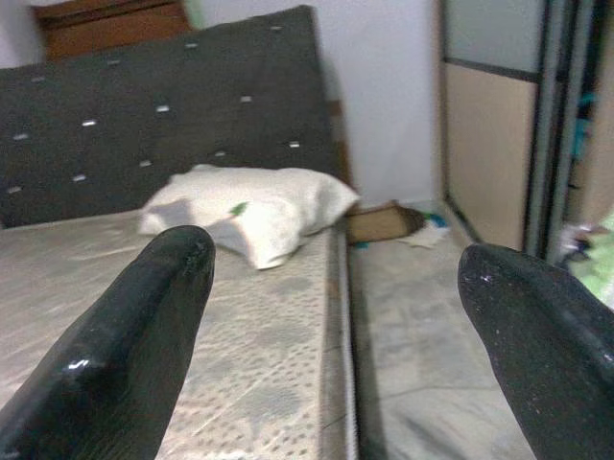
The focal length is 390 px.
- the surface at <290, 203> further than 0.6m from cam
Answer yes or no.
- yes
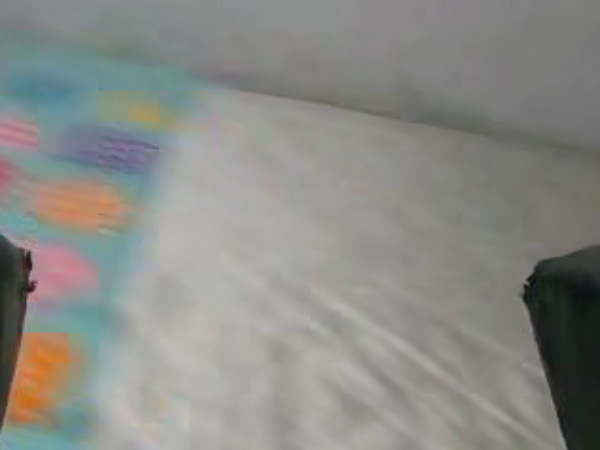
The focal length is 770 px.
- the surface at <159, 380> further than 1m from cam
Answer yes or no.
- no
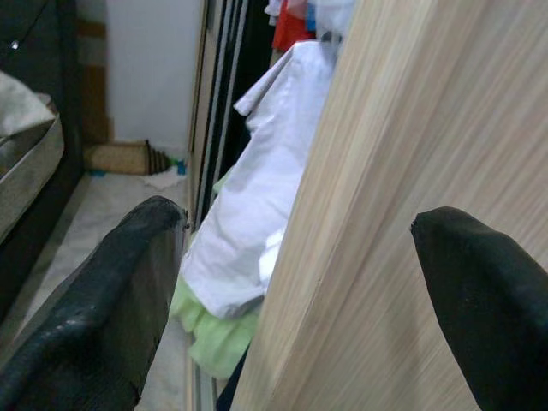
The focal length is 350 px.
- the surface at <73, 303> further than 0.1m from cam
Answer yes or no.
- no
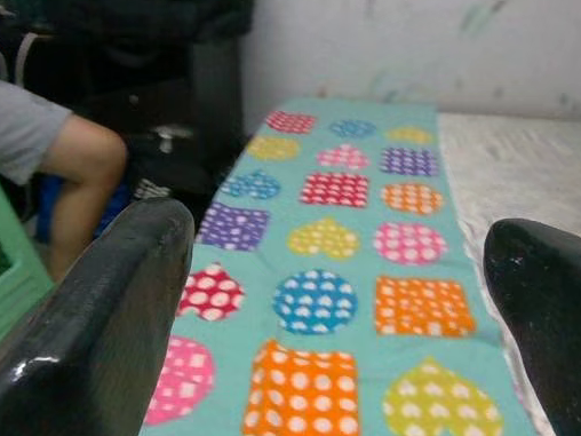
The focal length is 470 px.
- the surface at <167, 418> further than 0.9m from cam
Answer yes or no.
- no
